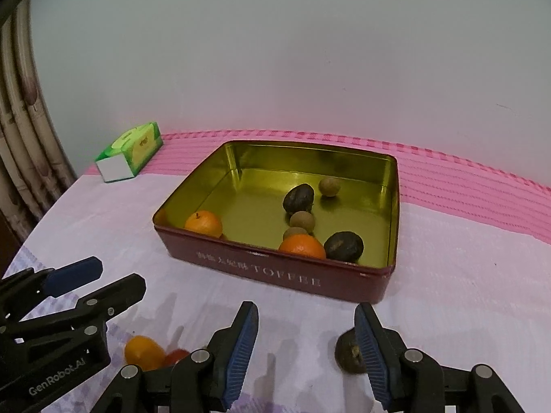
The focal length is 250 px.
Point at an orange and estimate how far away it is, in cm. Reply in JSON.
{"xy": [297, 244], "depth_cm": 20.1}
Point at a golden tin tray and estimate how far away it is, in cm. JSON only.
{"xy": [243, 181], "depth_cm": 33.2}
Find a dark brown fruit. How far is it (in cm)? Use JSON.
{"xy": [348, 359], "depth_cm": 15.8}
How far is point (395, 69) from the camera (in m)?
0.297
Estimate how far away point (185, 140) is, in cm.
45.3
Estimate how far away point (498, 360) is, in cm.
15.3
